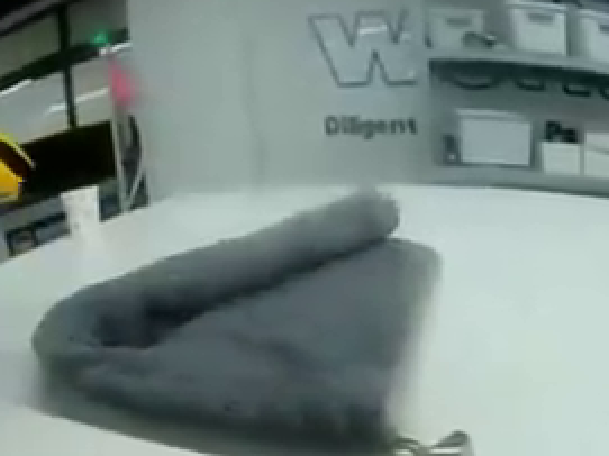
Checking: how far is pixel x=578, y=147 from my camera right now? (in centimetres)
216.7 centimetres.

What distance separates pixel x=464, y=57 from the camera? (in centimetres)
That's 194.5 centimetres.

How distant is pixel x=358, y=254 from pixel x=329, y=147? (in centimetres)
Estimated: 241.5 centimetres.

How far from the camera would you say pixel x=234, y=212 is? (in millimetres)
Approximately 880 millimetres.

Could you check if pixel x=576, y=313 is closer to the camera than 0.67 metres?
yes

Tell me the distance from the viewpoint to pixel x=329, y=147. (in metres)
Estimated at 2.790 metres.

